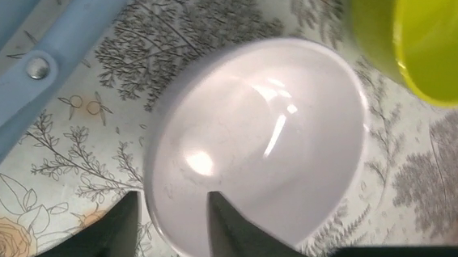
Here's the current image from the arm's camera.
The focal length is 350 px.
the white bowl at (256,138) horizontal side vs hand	Right
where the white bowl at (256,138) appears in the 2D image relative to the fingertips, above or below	Above
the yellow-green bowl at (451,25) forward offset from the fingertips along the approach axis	10.8 centimeters
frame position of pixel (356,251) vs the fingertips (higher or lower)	Lower
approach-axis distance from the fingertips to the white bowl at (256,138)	4.8 centimeters
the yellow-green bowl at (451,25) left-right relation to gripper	Right
